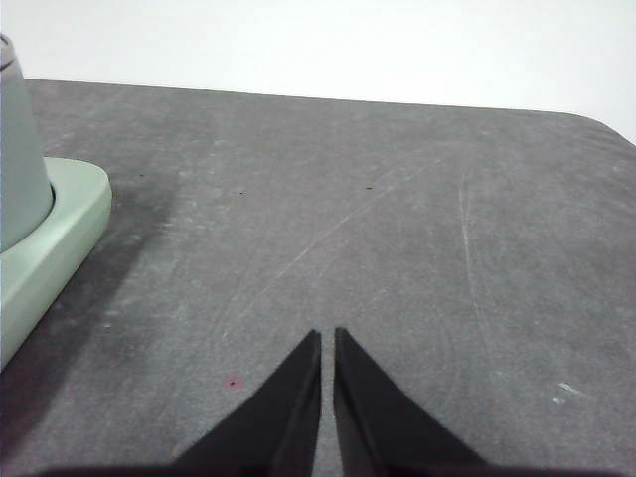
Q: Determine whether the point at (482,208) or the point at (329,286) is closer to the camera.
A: The point at (329,286) is in front.
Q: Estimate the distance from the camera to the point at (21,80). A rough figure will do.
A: The depth is 24 centimetres.
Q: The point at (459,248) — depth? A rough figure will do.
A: About 37 centimetres from the camera.
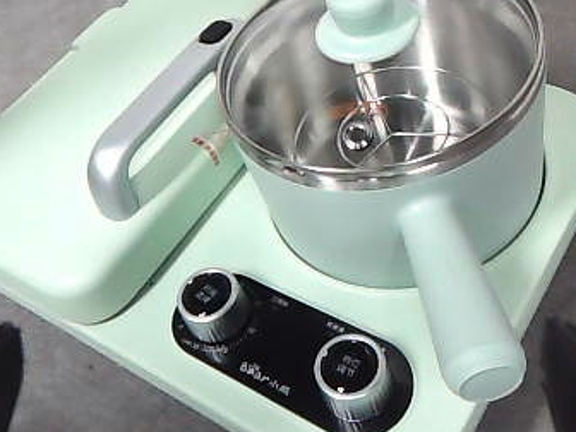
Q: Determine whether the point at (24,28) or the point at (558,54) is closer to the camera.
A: The point at (558,54) is in front.
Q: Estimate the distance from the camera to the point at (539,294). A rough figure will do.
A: The depth is 38 centimetres.
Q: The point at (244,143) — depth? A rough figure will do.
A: About 36 centimetres from the camera.
